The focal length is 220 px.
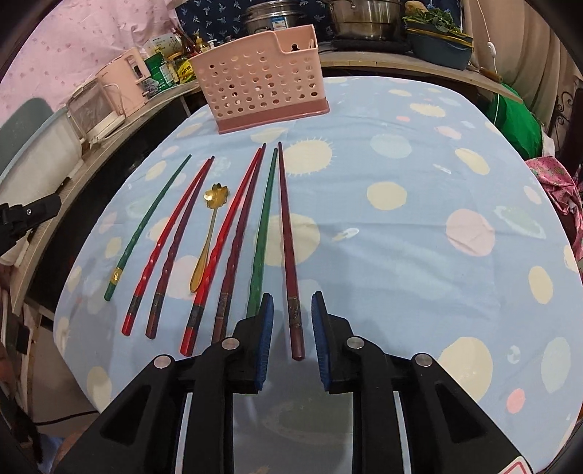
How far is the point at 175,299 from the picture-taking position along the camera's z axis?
166 mm

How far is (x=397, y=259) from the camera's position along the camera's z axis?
145 millimetres

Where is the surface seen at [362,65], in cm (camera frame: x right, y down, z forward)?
(18.2, -47.2, 43.5)

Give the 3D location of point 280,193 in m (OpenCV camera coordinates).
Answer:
(-0.012, -0.049, 0.209)

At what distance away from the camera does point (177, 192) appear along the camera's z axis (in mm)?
256

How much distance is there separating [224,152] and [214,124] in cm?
14.6

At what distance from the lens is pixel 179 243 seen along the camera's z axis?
20.2cm

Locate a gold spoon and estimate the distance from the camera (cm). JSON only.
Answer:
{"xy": [210, 233], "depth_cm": 20.0}

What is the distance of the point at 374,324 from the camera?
12.6cm

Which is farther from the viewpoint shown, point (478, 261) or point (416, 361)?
point (478, 261)

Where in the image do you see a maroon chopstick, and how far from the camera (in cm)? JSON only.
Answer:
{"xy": [288, 233], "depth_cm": 17.9}

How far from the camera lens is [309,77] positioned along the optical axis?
256 mm

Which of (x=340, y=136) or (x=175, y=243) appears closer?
(x=175, y=243)

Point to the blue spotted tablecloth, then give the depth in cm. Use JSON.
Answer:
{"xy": [401, 233], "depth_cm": 15.6}

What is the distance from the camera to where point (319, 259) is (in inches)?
6.32

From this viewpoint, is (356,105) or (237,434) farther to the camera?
(356,105)

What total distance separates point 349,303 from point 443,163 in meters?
0.181

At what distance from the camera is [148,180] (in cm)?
30.5

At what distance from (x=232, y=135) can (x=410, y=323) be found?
13.24 inches

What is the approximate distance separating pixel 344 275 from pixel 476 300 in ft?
0.323

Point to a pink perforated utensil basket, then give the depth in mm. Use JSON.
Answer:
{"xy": [261, 86], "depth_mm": 266}
